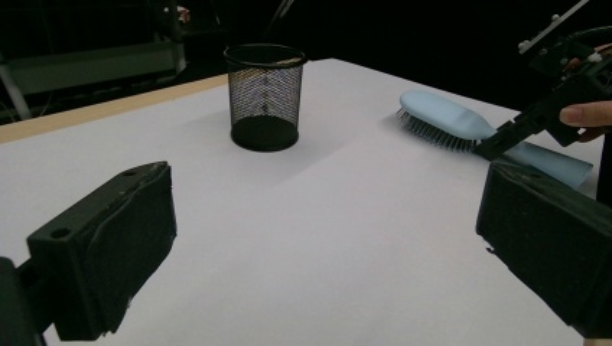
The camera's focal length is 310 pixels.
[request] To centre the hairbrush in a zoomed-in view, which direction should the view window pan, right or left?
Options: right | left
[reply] right
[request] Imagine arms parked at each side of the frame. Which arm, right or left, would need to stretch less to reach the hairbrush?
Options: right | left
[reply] right
